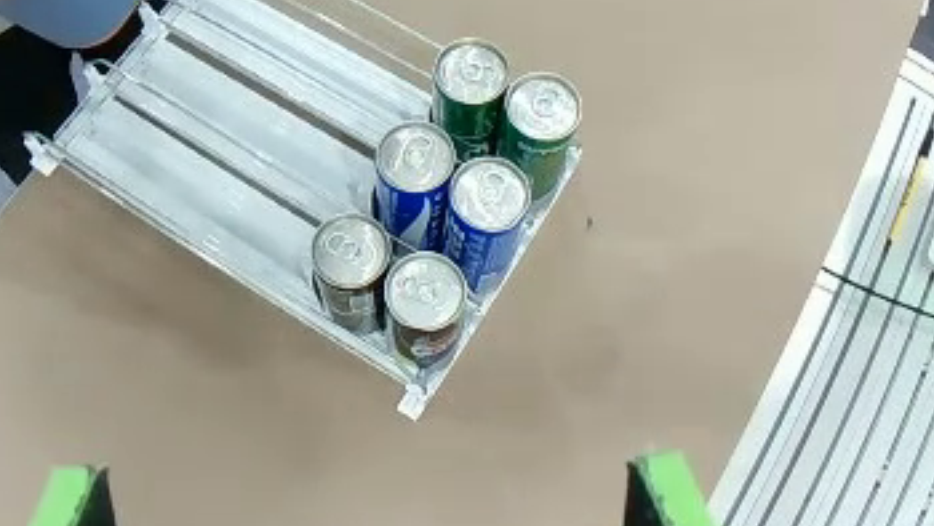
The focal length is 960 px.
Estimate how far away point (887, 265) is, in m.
0.869
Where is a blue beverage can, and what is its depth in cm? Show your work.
Position in the image: (417, 158)
Endpoints: (377, 186), (446, 186)
Size in the image = 446 − 377 = 69 px
True size ≈ 4.4 cm
Distance from the camera = focal length × true size / size in the image = 960 × 4.4 / 69 = 61.2 cm
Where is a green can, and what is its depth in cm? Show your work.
Position in the image: (543, 105)
Endpoints: (505, 123), (568, 144)
Size in the image = √((568 − 505)² + (144 − 123)²) = 66 px
True size ≈ 4.4 cm
Distance from the camera = focal length × true size / size in the image = 960 × 4.4 / 66 = 64.0 cm
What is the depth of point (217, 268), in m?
0.734
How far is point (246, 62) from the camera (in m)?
0.805
